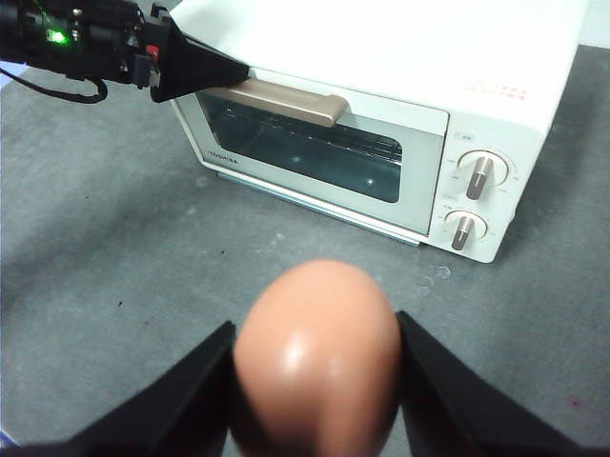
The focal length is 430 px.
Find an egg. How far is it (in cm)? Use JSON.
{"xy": [316, 352], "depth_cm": 8.6}
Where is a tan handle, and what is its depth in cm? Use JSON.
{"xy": [308, 107], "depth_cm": 33.8}
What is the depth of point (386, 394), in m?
0.09
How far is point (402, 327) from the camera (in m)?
0.11
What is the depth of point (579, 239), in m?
0.46
